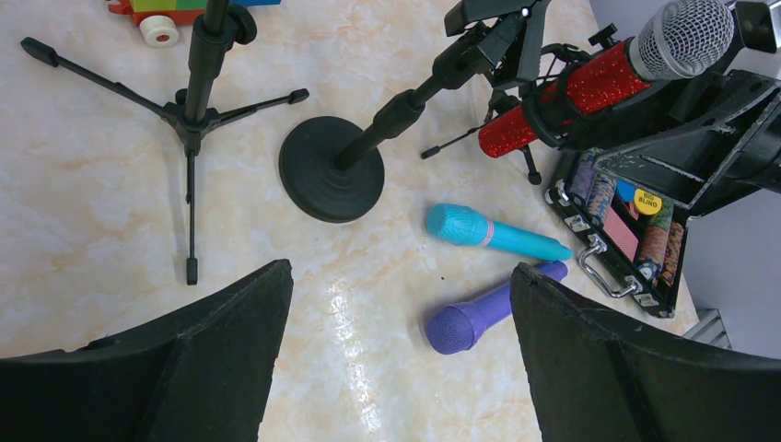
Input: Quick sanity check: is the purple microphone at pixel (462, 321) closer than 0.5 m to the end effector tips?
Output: Yes
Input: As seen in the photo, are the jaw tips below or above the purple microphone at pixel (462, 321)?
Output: Above
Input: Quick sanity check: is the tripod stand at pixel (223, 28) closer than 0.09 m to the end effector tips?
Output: No
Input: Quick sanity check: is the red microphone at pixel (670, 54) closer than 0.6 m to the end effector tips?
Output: Yes
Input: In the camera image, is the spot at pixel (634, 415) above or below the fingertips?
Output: Below
